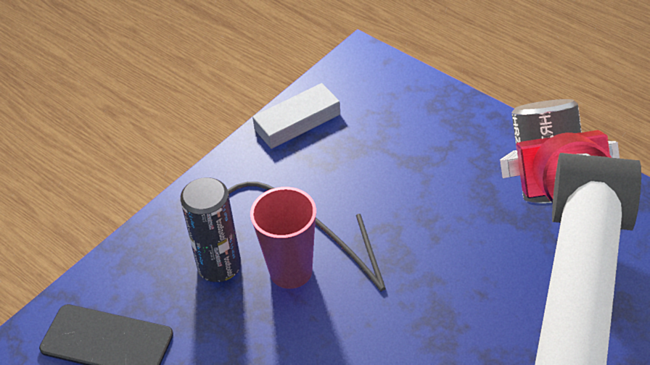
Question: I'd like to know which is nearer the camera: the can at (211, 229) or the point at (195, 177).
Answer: can at (211, 229)

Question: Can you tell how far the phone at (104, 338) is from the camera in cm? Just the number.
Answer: 116.1

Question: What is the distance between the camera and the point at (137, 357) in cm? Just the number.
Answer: 114.2

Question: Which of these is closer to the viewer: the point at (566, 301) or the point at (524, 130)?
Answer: point at (566, 301)

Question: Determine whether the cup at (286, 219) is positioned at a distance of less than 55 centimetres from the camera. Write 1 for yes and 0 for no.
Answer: 0

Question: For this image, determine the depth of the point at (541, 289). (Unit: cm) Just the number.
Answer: 118.3

